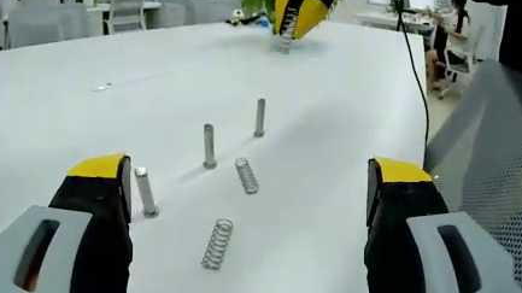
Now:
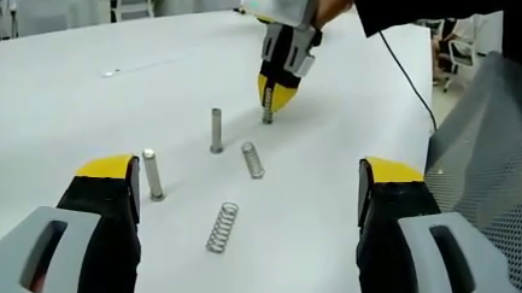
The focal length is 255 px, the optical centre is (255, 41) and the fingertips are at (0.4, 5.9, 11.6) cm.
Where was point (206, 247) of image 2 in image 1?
[202, 264]
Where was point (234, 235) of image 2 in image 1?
[230, 251]
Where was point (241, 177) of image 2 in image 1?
[236, 193]
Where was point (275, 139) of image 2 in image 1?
[269, 153]
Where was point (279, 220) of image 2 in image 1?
[274, 235]
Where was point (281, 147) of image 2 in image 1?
[275, 162]
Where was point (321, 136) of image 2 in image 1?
[316, 148]
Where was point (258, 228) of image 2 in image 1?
[255, 244]
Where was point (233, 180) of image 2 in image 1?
[227, 196]
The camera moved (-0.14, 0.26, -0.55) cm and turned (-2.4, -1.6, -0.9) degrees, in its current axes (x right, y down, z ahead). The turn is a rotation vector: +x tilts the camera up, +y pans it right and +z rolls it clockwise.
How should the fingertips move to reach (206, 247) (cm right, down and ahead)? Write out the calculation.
Same point in image 1: (202, 264)
Lens distortion: too large to triangulate
Estimated depth ≈ 15.7 cm
Right of the camera ≈ -4.0 cm
Down from the camera ≈ 17.1 cm
Offset = (right, down, depth) - fingertips = (-4.0, 17.1, 15.7) - (0.4, 5.9, 11.6) = (-4.4, 11.2, 4.1) cm
Is that point where the fingertips would close? no
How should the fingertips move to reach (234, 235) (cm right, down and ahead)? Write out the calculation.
Same point in image 1: (230, 251)
Lens distortion: too large to triangulate
Estimated depth ≈ 17.4 cm
Right of the camera ≈ -1.8 cm
Down from the camera ≈ 16.8 cm
Offset = (right, down, depth) - fingertips = (-1.8, 16.8, 17.4) - (0.4, 5.9, 11.6) = (-2.2, 10.9, 5.8) cm
Is that point where the fingertips would close? no
